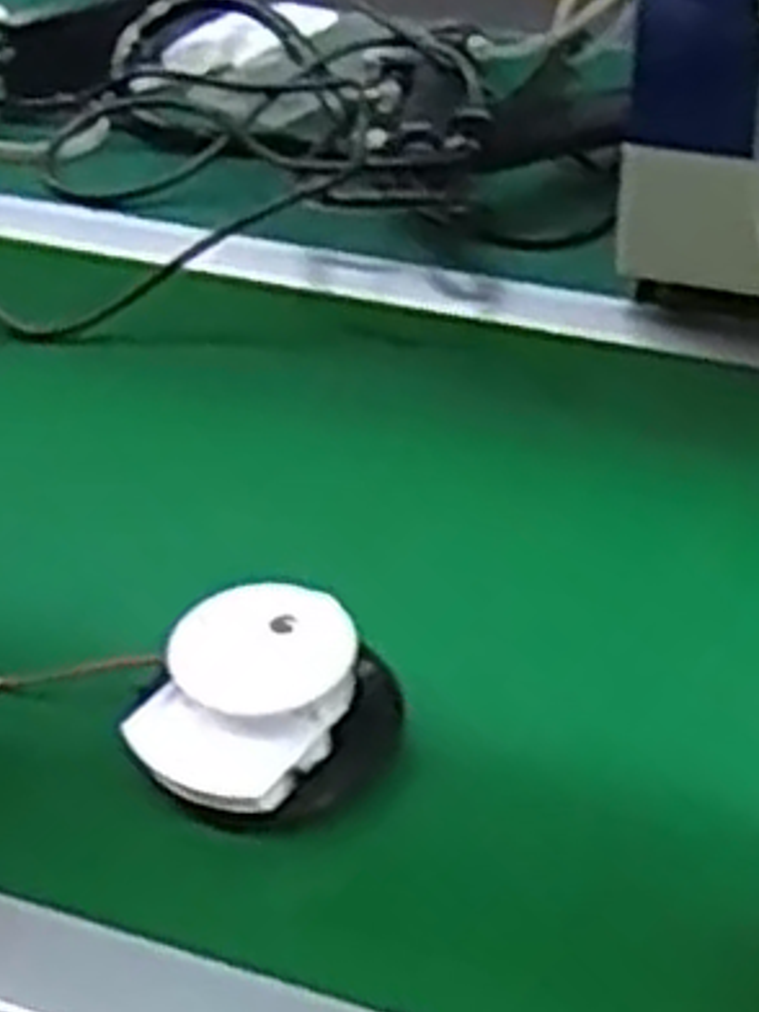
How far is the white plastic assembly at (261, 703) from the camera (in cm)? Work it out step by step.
Edges: (121, 721), (404, 721)
Actual size ≈ 10.1 cm
Size in the image = 404 − 121 = 283 px
Focal length ≈ 1640 px
Depth = focal length × actual size ÷ size in the image = 1640 × 10.1 ÷ 283 = 58.5 cm
